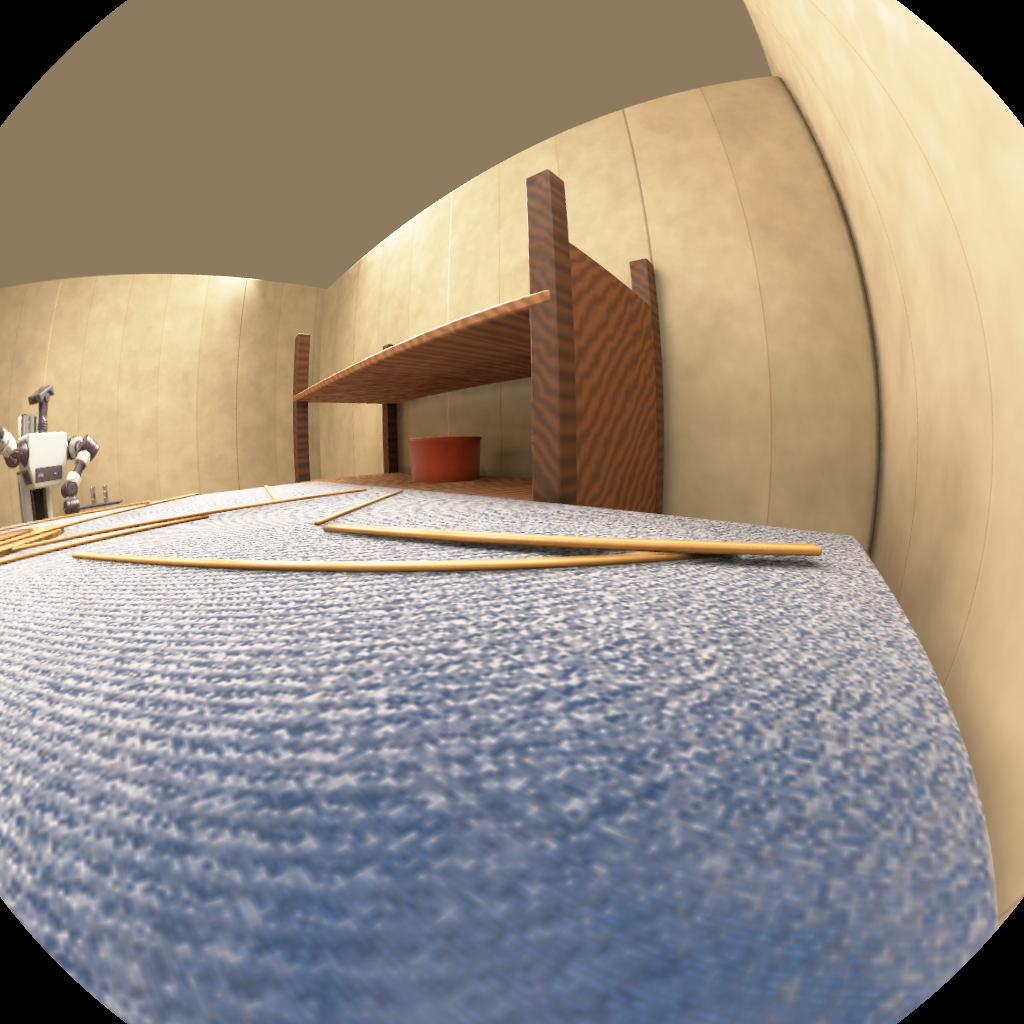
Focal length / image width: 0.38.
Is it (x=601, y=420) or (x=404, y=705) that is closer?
(x=404, y=705)

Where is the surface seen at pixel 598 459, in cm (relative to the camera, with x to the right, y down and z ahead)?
(16.1, -9.8, 70.4)

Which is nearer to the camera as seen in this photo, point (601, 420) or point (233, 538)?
point (233, 538)

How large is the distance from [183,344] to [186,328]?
117mm

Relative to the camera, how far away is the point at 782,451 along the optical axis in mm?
779

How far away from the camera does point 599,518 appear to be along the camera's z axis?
476 millimetres

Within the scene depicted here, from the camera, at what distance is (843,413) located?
0.657 meters

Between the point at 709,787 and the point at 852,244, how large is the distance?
1.181 m

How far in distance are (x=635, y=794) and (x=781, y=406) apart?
986 millimetres

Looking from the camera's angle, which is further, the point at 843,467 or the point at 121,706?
the point at 843,467

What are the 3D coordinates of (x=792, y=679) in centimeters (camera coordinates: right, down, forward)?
(11.2, 6.7, 11.6)

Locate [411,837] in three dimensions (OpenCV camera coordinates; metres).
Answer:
(-0.024, 0.077, 0.066)

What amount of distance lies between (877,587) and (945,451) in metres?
0.355

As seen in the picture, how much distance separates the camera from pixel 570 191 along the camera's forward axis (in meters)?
1.013

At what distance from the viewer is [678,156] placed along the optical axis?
0.747m

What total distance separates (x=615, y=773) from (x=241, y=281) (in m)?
3.228

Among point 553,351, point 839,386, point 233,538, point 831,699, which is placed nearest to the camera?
point 831,699

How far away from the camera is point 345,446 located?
223.3 centimetres

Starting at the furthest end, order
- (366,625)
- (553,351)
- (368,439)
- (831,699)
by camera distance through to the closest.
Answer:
(368,439)
(553,351)
(366,625)
(831,699)

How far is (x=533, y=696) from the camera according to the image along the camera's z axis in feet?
0.420

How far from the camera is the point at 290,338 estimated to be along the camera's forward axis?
2.355 meters

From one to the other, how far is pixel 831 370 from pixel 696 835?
1.023 m

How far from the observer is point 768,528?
388 mm
